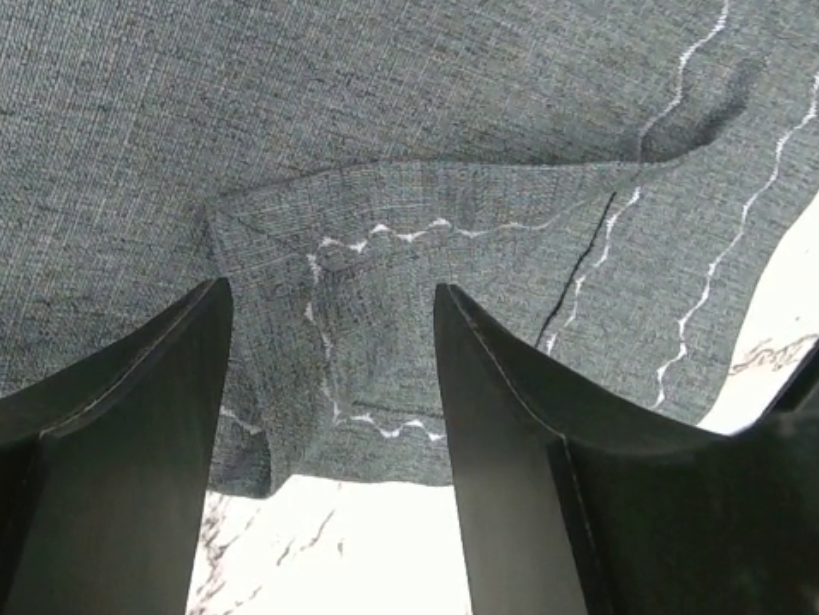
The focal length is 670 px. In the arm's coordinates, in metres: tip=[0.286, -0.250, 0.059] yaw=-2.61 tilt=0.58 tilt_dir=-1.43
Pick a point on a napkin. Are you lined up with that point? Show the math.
Napkin: at (317, 19)
Where the gripper would land: (301, 242)
Offset right in the image: about 0.006 m
Offset up in the image: about 0.058 m
Image right, in the arm's axes = (cos(yaw), sin(yaw)) = (cos(-2.61), sin(-2.61)) = (-0.862, -0.507)
Image up, in the arm's axes = (-sin(yaw), cos(yaw)) = (0.507, -0.862)
Move = offset right * image right + offset up * image up = 0.006 * (-0.862, -0.507) + 0.058 * (0.507, -0.862) = (0.024, -0.053) m
New position = tip + move = (0.286, -0.250) + (0.024, -0.053) = (0.310, -0.303) m
Length of the move = sqrt(0.024^2 + (-0.053)^2) = 0.058 m
Lined up (within 0.02 m)? 0.058 >= 0.02, so no
